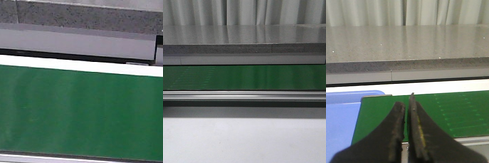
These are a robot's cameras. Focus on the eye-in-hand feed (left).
Input: Along the viewing direction, how far away is the spot at x=51, y=124? No need to be exact.
Output: Roughly 12 in.
Input: Hey, which is nearer the camera, the spot at x=83, y=152 or the spot at x=37, y=88?
Output: The spot at x=83, y=152.
Input: does the spot at x=63, y=11 sit closer to the lens than the spot at x=8, y=127 does
Return a boolean.
Output: False
Input: I need to know which is nearer the camera, the spot at x=112, y=111 or the spot at x=29, y=48.
Output: The spot at x=112, y=111.
Input: How far is the spot at x=37, y=88 located from the spot at x=112, y=111? No need to be exact.
Output: Roughly 3 in.
Input: distance from the spot at x=63, y=11 to the spot at x=29, y=48? No need to be exact.
Output: Roughly 4 in.
